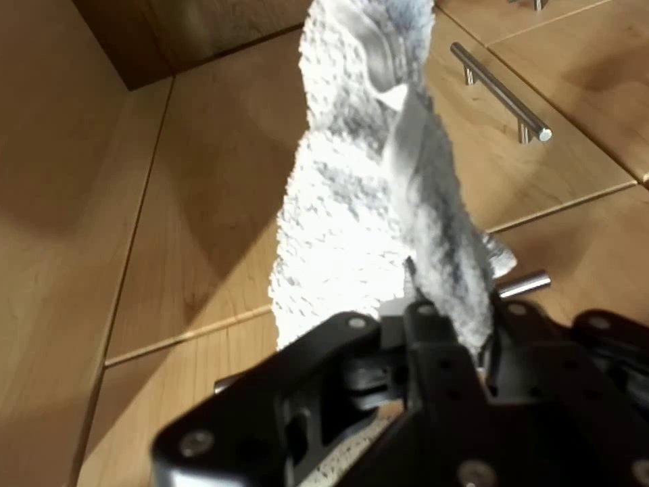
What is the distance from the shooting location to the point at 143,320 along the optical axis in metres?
0.418

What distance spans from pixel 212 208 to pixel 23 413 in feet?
0.765

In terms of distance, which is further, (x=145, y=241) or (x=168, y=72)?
(x=168, y=72)

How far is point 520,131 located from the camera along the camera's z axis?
0.418m

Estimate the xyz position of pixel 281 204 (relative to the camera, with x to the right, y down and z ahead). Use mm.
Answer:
(-40, -37, 474)

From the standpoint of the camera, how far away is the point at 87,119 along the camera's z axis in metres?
0.711

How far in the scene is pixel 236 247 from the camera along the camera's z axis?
451mm

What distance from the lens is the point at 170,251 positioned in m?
0.479

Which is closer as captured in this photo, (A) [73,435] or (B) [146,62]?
(A) [73,435]

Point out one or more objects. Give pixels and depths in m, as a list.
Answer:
- drawer handle [525, 284]: 0.307 m

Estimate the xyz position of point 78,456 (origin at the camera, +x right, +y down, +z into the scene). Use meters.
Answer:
(-0.162, 0.140, 0.338)

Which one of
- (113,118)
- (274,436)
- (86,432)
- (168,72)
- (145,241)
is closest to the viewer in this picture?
(274,436)

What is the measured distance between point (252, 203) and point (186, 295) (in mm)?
116

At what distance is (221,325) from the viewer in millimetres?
386

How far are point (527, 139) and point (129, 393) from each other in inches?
14.73

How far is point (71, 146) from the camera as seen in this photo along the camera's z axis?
0.649 meters

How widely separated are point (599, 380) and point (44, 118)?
2.229ft

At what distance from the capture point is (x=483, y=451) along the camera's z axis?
0.235 feet
